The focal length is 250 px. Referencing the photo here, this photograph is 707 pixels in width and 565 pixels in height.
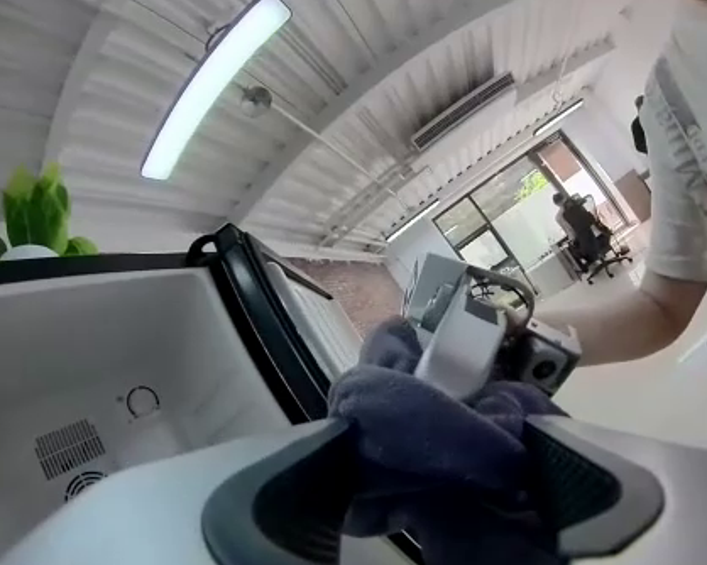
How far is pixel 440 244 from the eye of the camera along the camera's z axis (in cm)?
430.4

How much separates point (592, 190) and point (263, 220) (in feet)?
15.909

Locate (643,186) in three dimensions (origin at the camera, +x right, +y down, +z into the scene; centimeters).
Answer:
(440.1, -168.4, 226.5)

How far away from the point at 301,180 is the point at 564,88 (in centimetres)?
400.1

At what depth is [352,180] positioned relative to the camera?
3221 millimetres

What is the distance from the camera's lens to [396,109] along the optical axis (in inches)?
94.48

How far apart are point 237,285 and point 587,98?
542.8cm

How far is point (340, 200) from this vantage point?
3507 mm

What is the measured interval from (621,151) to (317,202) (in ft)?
15.689

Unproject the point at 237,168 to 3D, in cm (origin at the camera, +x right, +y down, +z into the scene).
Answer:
(-105.5, -99.1, 222.3)

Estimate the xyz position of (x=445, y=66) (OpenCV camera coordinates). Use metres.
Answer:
(0.763, -2.193, 2.044)

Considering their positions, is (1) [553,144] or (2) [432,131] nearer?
(2) [432,131]

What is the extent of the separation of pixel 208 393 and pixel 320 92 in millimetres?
2319

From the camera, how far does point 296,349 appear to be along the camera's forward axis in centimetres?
25.5

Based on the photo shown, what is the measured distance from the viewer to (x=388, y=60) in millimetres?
1761

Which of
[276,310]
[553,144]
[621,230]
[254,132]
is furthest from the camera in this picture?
[553,144]

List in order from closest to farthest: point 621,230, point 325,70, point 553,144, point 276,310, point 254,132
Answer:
point 276,310 < point 325,70 < point 254,132 < point 621,230 < point 553,144

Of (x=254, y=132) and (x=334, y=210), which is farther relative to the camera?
(x=334, y=210)

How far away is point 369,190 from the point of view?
11.509ft

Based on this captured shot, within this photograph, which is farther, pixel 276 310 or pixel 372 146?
pixel 372 146

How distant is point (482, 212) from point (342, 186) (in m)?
2.446

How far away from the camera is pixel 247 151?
2.125 meters

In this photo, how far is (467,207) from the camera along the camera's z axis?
4.108 m
